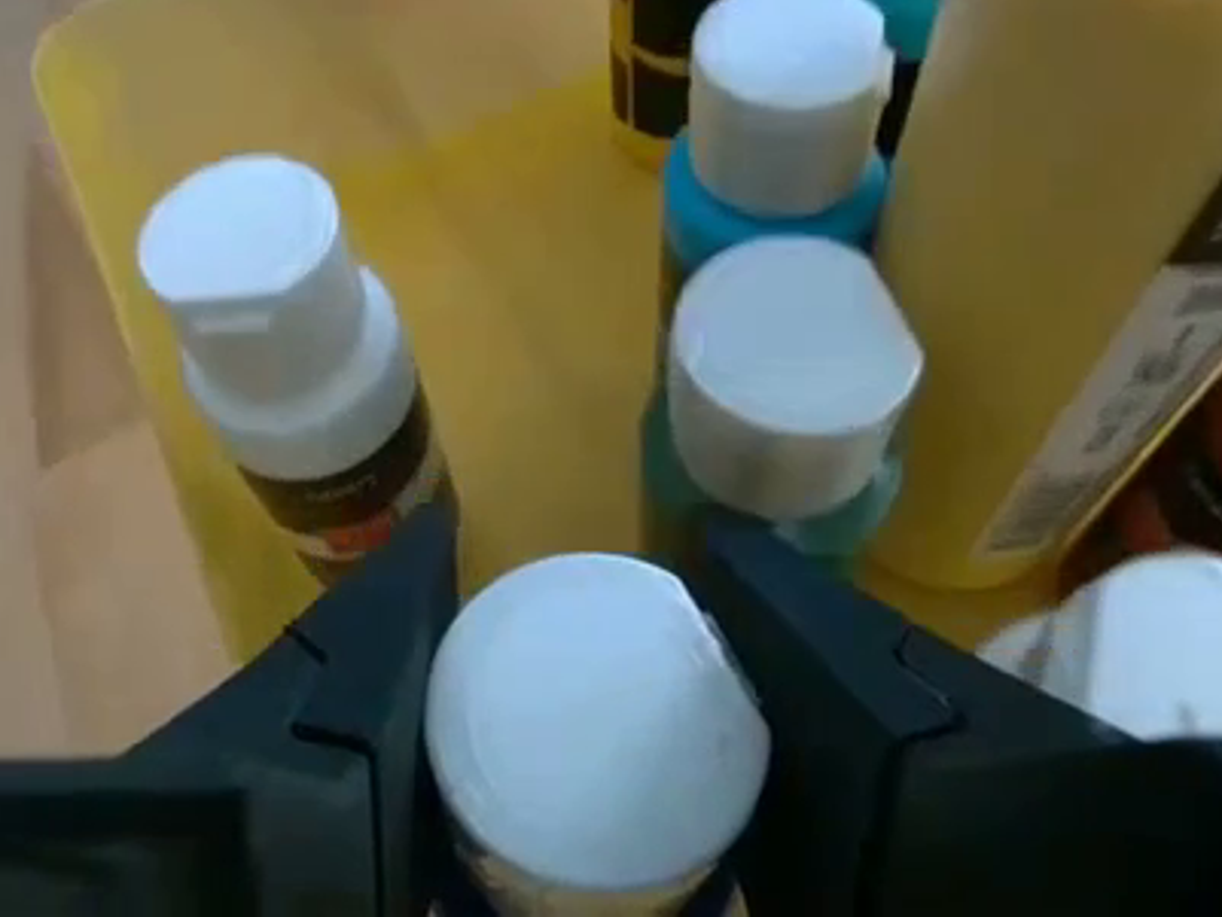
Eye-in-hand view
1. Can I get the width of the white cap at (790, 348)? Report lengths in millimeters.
The white cap at (790, 348): about 26 millimeters.
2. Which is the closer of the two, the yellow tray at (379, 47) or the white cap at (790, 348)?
The white cap, it seems.
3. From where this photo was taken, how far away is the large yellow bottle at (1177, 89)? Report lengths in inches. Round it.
Approximately 3 inches.
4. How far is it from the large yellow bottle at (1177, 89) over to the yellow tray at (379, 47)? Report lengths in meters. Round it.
Roughly 0.20 meters in a straight line.
